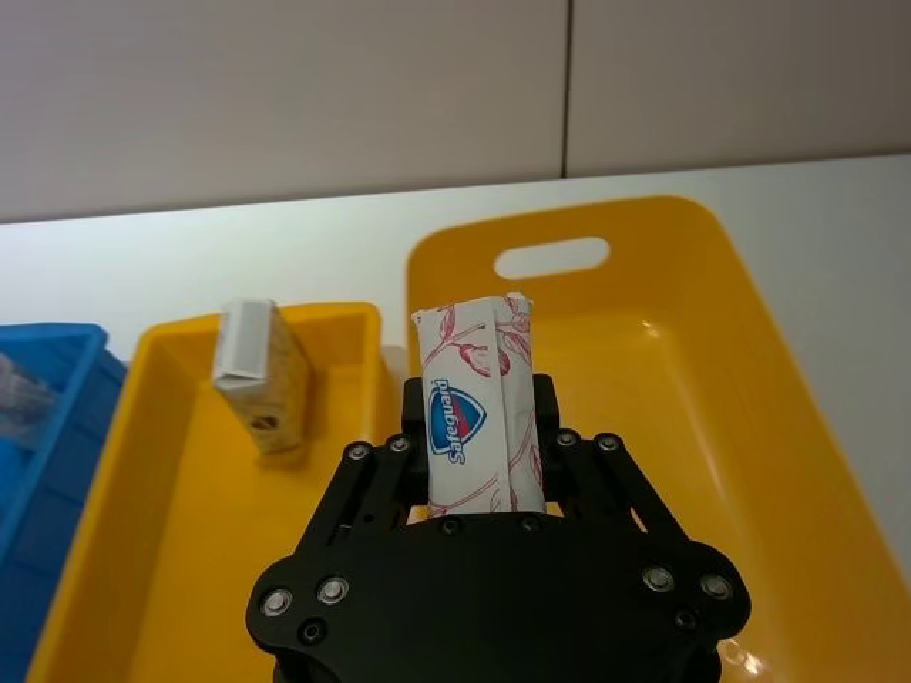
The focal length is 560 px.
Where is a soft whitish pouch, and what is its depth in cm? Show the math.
Location: (476, 342)
Edge pixels: (425, 409), (533, 402)
Apparent size = sqrt((533 - 425)^2 + (409 - 402)^2) = 108 px
Actual size: about 3.0 cm
Depth = focal length * actual size / apparent size = 560 * 3.0 / 108 = 15.6 cm
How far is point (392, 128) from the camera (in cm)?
51.4
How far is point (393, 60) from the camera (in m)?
0.454
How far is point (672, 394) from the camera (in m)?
0.425
